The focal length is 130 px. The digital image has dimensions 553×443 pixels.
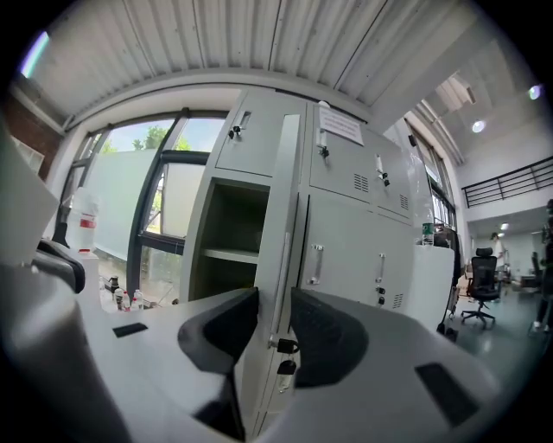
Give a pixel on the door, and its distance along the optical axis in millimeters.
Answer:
[281,252], 110 millimeters

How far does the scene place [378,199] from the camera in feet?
1.39

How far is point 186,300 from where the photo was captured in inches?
10.92

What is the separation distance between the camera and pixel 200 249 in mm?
335

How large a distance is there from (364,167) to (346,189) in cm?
15.3

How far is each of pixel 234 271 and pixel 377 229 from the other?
0.69 m

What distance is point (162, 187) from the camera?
1.07m

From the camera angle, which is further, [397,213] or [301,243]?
[397,213]

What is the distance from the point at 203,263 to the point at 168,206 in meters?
1.14

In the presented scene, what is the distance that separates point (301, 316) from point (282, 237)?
6.6 centimetres

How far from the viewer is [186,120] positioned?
3.689 ft

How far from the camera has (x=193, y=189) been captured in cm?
111.9

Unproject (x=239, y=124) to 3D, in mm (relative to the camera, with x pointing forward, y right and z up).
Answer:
(378, -125, 338)

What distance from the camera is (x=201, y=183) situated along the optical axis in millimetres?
333

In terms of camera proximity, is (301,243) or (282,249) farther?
(301,243)

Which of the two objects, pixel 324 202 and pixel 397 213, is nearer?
pixel 324 202

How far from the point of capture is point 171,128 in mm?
1002

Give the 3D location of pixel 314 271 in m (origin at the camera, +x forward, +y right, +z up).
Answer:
(0.335, 0.103, -0.132)
